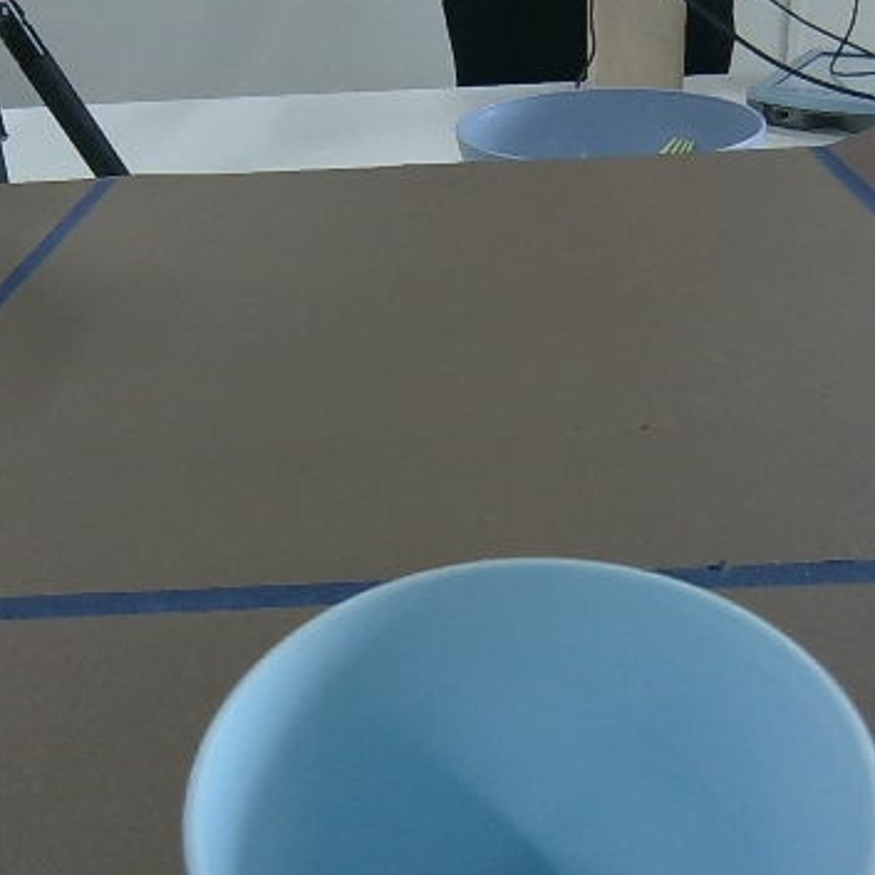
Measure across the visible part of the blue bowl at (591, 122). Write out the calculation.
True size ≈ 19.5 cm
Edges: (456, 128), (758, 114)
Apparent size = √((758 − 456)² + (128 − 114)²) = 302 px
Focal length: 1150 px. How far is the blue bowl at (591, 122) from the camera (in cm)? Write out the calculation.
Distance = focal length × true size ÷ apparent size = 1150 × 19.5 ÷ 302 = 74.3 cm
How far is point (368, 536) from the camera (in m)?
0.323
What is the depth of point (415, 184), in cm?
61.6
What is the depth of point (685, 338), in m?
0.430
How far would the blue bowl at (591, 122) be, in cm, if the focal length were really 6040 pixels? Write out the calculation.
Distance = focal length × true size ÷ apparent size = 6040 × 19.5 ÷ 302 = 390.0 cm
